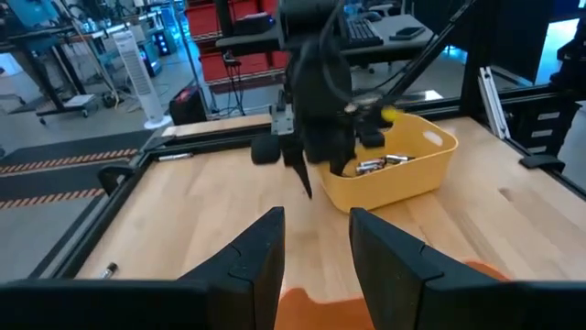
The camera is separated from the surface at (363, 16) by 134.5 centimeters.
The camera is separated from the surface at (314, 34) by 35.0 centimeters.
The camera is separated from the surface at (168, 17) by 475.6 centimeters.
